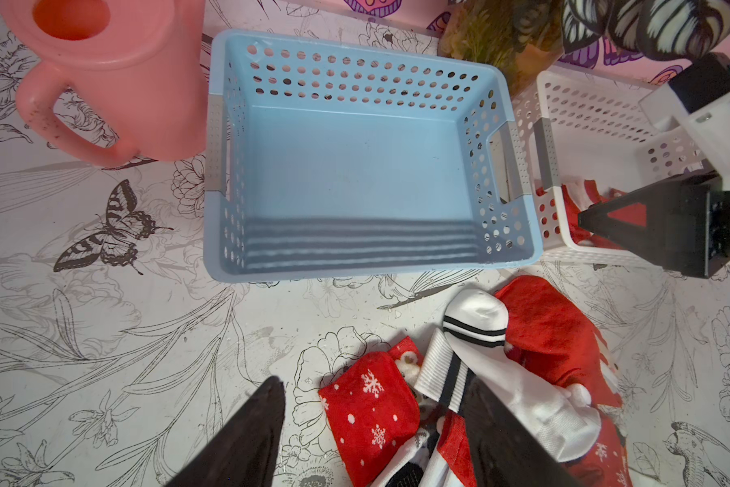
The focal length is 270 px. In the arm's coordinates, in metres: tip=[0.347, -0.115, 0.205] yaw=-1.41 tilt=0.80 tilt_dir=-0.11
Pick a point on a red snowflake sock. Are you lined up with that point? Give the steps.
Red snowflake sock: at (371, 408)
Where the gripper would land if it went straight down: (326, 351)
Gap right in the image ≈ 0.041 m
Gap up in the image ≈ -0.045 m
Image right, in the arm's axes = (cos(yaw), sin(yaw)) = (cos(-1.41), sin(-1.41)) = (0.160, -0.987)
Image up, in the arm's axes = (-sin(yaw), cos(yaw)) = (0.987, 0.160)
Move = gap right × image right + gap up × image up = 0.041 × (0.160, -0.987) + (-0.045) × (0.987, 0.160) = (-0.038, -0.048) m
Goal = tip + move = (0.347, -0.115) + (-0.038, -0.048) = (0.309, -0.163) m
Distance to move = √((-0.038)² + (-0.048)²) = 0.061 m
Lined up (within 0.02 m)? 0.061 ≥ 0.02, so no
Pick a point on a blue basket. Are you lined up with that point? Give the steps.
Blue basket: at (353, 178)
Where the gripper would land if it went straight down: (326, 351)
Gap right in the image ≈ 0.022 m
Gap up in the image ≈ 0.179 m
Image right, in the arm's axes = (cos(yaw), sin(yaw)) = (cos(-1.41), sin(-1.41)) = (0.160, -0.987)
Image up, in the arm's axes = (-sin(yaw), cos(yaw)) = (0.987, 0.160)
Move = gap right × image right + gap up × image up = 0.022 × (0.160, -0.987) + 0.179 × (0.987, 0.160) = (0.180, 0.007) m
Goal = tip + move = (0.347, -0.115) + (0.180, 0.007) = (0.527, -0.108) m
Distance to move = √(0.180² + 0.007²) = 0.180 m
Lined up (within 0.02 m)? 0.180 ≥ 0.02, so no
